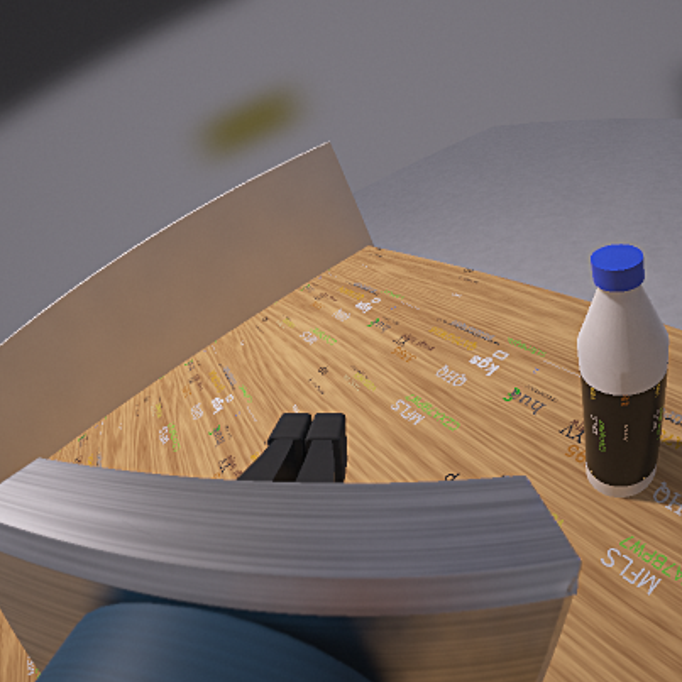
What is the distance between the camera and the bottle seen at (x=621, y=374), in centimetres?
20.3 cm.

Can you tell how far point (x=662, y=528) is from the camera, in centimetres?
22.3 cm.

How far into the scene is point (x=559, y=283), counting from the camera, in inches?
68.8 in.

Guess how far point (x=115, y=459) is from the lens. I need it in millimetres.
618 mm.

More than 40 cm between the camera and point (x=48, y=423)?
Yes.

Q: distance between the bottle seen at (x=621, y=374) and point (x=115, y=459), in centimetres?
68.4 cm.

